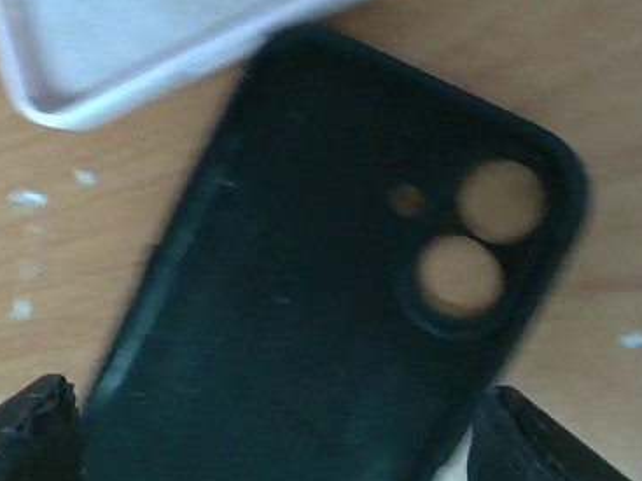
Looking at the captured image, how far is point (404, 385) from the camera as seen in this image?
0.14 metres

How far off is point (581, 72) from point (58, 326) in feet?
0.45

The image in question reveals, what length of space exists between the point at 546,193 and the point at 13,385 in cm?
14.2

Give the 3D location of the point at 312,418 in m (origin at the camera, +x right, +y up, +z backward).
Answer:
(-0.002, -0.038, -0.152)

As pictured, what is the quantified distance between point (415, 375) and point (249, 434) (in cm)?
4.0

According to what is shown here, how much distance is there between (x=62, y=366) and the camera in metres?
0.18

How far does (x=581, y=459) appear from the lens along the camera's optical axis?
0.08 metres

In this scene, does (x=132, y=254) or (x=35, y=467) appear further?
(x=132, y=254)

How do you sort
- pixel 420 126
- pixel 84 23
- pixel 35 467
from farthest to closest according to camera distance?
pixel 84 23 > pixel 420 126 > pixel 35 467

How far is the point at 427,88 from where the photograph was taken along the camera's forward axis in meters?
0.14

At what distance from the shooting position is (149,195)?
165 millimetres

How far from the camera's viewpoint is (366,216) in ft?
0.48

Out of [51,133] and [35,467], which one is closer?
[35,467]

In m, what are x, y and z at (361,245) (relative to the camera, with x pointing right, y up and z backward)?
(0.008, -0.001, -0.146)

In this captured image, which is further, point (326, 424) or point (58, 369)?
point (58, 369)

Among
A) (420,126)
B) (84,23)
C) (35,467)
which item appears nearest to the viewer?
(35,467)

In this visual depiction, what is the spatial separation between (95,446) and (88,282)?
1.57 inches

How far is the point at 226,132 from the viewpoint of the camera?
5.96 inches

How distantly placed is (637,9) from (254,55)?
0.08m

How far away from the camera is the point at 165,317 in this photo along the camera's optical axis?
0.525 feet

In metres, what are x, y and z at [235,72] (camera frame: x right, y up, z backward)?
(-0.020, 0.039, -0.156)

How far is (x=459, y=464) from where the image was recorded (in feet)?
0.48

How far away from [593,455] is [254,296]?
89 millimetres
